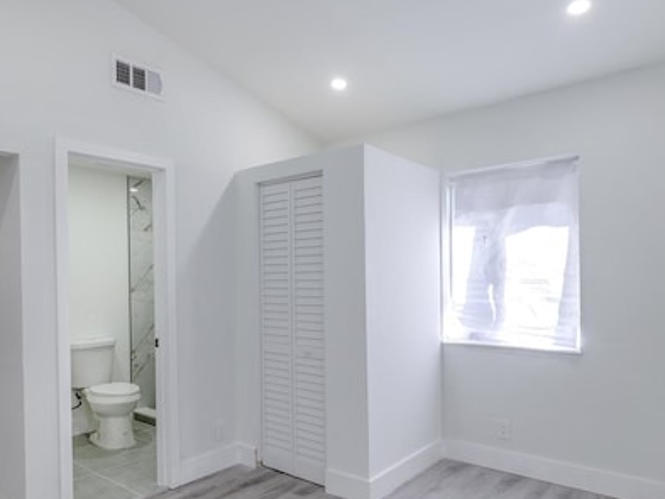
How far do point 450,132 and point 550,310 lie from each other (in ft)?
4.79

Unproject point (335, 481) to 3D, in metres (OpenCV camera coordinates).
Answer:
(0.02, 1.45, 3.06)

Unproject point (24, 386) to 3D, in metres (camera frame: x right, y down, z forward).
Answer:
(-1.60, 0.71, 2.49)

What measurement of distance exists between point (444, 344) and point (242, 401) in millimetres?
1557

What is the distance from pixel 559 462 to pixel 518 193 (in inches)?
70.8

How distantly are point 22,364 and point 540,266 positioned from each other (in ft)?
10.5

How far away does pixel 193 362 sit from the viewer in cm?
335

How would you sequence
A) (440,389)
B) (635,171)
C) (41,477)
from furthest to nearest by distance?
(440,389)
(635,171)
(41,477)

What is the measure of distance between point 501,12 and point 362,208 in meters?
1.23

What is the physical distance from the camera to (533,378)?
341 centimetres

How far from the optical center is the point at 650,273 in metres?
3.06

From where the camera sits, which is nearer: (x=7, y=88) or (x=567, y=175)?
(x=7, y=88)

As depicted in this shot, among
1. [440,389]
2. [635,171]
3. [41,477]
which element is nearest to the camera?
[41,477]

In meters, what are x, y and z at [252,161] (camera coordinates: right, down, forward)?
(-0.62, -0.67, 3.93)

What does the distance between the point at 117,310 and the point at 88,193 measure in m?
1.10

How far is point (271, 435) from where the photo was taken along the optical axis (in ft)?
11.4

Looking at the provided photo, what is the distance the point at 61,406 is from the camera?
2600 mm

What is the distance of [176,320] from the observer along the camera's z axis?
3.26 metres

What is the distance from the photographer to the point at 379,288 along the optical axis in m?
3.17

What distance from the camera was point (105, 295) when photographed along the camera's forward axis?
4.55 metres

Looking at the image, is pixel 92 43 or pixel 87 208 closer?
pixel 92 43

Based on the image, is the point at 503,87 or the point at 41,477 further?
the point at 503,87

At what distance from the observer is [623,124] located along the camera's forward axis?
3.20m
